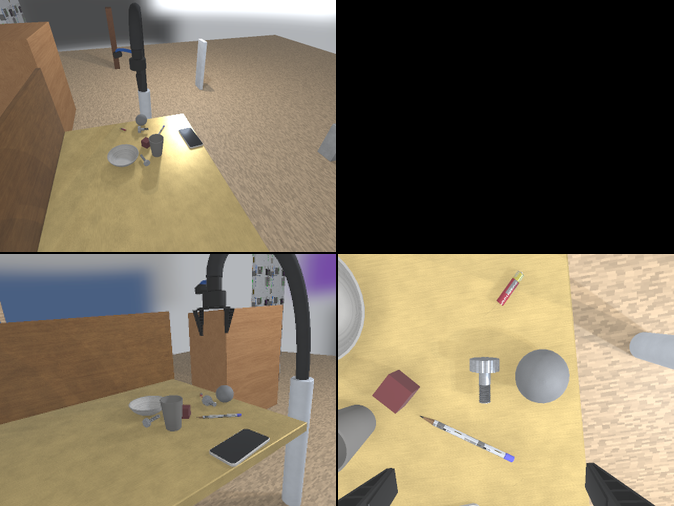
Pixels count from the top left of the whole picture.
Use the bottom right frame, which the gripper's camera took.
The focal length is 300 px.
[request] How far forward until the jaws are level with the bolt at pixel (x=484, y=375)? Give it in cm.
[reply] The along-axis distance from the fingertips to the bolt at pixel (x=484, y=375) works out to 23.7 centimeters.
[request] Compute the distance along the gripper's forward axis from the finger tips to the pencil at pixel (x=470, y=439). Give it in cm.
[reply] Along the tool axis, the pencil at pixel (x=470, y=439) sits beyond the tool tip by 25.4 centimeters.
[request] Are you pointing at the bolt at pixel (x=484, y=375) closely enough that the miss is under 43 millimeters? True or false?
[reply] True.
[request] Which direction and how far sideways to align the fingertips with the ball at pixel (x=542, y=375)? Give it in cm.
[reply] The lateral move that lines the hand up with the ball at pixel (x=542, y=375) is 5.0 centimeters right.
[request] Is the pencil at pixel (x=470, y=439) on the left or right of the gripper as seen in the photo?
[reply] In this image, the pencil at pixel (x=470, y=439) sits on the gripper's left.
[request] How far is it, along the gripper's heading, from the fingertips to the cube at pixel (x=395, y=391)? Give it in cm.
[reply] Moving straight along its axis, the tool tip reaches the level of the cube at pixel (x=395, y=391) after 22.9 centimeters.
